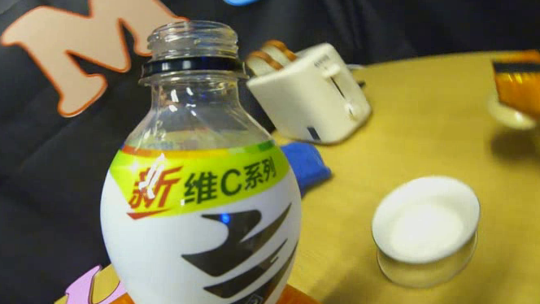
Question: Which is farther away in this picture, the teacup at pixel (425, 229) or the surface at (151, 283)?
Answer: The teacup at pixel (425, 229).

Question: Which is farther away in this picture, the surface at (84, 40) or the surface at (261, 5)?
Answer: The surface at (261, 5).

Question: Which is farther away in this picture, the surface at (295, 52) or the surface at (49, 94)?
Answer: The surface at (295, 52).

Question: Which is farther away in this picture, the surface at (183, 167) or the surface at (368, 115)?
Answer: The surface at (368, 115).

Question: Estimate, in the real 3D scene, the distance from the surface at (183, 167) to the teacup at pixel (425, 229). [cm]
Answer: 19.4 cm.

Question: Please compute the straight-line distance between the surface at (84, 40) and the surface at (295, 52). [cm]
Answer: 56.5 cm.

